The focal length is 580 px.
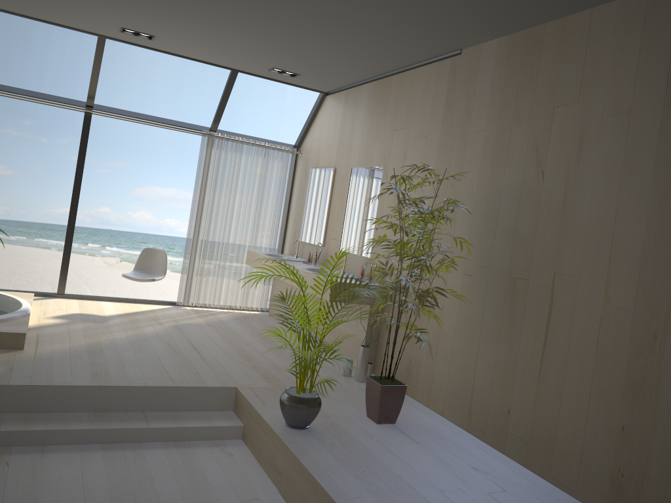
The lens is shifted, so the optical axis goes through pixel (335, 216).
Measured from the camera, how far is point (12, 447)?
329 centimetres

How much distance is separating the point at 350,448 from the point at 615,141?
227 cm

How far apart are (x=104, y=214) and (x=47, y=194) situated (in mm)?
1512

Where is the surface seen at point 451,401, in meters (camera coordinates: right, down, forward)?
(0.82, 1.31, 4.10)

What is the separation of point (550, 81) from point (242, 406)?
2946 mm

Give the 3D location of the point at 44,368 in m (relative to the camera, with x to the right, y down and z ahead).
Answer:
(-1.96, 1.02, 3.91)

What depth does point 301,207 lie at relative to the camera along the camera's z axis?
7.06 meters

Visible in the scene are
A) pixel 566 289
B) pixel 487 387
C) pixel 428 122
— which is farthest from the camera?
pixel 428 122

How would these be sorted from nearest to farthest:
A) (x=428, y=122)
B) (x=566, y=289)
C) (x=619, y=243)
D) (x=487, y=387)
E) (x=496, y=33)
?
(x=619, y=243) → (x=566, y=289) → (x=487, y=387) → (x=496, y=33) → (x=428, y=122)

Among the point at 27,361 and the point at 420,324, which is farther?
the point at 420,324

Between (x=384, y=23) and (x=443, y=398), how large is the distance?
2.75m

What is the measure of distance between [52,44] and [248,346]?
43.1 feet

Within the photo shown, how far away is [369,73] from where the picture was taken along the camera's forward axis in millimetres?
5687

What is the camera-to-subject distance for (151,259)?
644 centimetres

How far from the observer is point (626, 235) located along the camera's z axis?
3035 mm

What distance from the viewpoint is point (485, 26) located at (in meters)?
4.00

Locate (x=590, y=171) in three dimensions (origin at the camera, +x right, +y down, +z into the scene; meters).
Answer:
(1.45, -0.26, 3.30)

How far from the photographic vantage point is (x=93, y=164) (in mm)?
15863

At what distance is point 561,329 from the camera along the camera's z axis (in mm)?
3327

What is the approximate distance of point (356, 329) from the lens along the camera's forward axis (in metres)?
5.18

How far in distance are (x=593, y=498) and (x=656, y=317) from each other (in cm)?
101

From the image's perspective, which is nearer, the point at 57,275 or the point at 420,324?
the point at 420,324

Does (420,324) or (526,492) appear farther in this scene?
(420,324)
